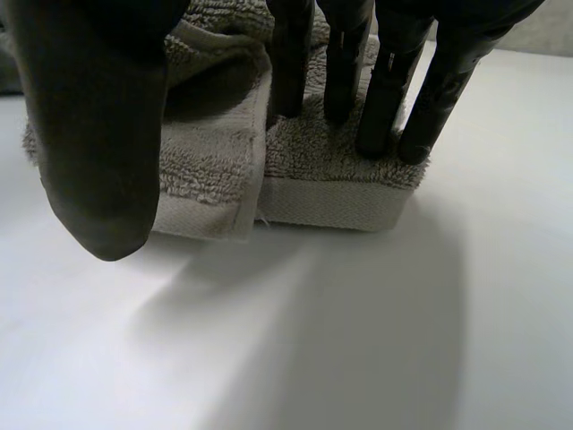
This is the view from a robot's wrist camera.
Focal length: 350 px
closest to lens, the point at (x=547, y=89) or the point at (x=529, y=64): the point at (x=547, y=89)
camera-to-point at (x=526, y=28) distance: 55 centimeters
the point at (x=539, y=90) camera range: 42 centimeters
point-to-point distance the point at (x=529, y=64)–the point at (x=526, y=28): 10 centimeters
